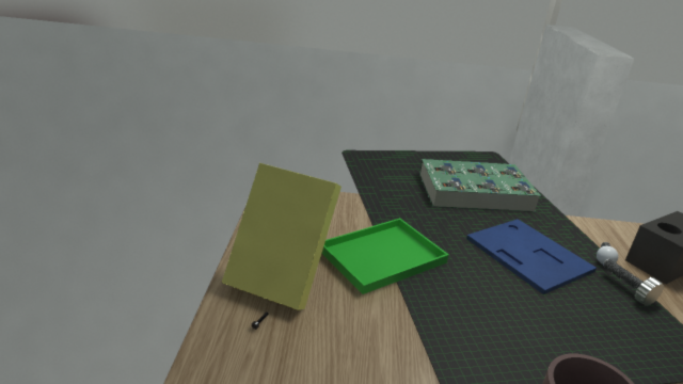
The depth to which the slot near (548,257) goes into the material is 0.4 cm.
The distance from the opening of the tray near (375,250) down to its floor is 1.2 cm.
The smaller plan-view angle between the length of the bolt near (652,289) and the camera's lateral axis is 65 deg.
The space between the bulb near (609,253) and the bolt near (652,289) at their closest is 0.9 cm.
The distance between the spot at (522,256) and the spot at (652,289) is 17.3 cm.
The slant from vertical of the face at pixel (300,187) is 35 deg.
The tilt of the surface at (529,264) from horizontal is 0 deg.
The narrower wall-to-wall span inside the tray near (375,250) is 10.8 cm.
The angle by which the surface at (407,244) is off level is 0 deg.
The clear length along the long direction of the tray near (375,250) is 15.0 cm.
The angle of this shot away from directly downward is 62 deg.
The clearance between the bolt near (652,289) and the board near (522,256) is 0.9 cm.
